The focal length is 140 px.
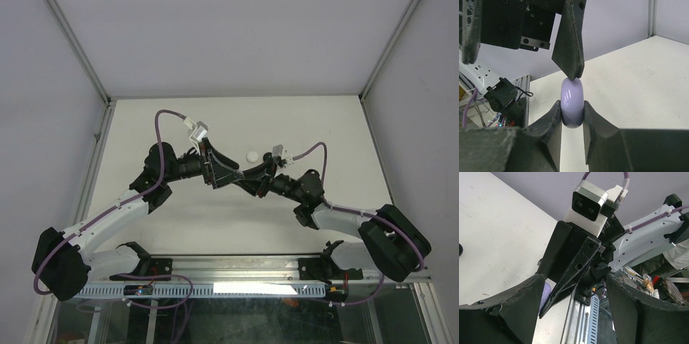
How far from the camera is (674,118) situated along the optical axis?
340mm

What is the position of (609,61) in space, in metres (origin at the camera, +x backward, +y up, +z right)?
(-0.641, 0.115, 0.161)

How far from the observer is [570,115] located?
11.2 cm

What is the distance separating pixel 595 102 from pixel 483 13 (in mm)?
379

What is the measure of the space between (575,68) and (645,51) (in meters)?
0.627

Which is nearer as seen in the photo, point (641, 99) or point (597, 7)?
point (641, 99)

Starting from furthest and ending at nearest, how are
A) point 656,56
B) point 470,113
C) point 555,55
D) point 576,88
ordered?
point 470,113, point 656,56, point 555,55, point 576,88

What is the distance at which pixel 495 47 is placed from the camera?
25.85 inches

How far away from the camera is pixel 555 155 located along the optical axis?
0.276 ft

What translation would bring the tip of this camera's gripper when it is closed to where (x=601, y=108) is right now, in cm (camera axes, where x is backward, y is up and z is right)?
(-28.0, -4.8, 8.4)

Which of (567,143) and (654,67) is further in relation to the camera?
(654,67)

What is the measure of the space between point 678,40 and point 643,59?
229 millimetres

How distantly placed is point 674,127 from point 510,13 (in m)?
0.387

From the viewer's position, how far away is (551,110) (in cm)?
11.3

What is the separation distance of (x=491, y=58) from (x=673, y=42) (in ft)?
2.840

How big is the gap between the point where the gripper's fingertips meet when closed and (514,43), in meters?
0.093

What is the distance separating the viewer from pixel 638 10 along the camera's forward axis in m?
0.718

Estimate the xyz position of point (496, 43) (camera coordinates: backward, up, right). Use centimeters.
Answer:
(-14.7, 4.6, -8.2)

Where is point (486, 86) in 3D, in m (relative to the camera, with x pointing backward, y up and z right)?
(-0.399, 0.003, -0.252)

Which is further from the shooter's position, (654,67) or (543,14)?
(654,67)

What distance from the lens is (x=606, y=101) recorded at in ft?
1.469

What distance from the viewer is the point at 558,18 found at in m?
0.645

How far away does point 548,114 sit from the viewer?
103 millimetres

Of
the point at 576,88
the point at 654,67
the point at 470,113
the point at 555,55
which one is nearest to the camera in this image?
the point at 576,88

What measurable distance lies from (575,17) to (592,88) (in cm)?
40.1

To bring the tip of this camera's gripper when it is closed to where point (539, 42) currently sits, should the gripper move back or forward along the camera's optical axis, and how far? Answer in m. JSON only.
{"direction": "forward", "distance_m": 0.024}

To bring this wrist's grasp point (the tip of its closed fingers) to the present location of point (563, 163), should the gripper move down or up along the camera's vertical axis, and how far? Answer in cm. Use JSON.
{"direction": "down", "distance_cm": 16.1}
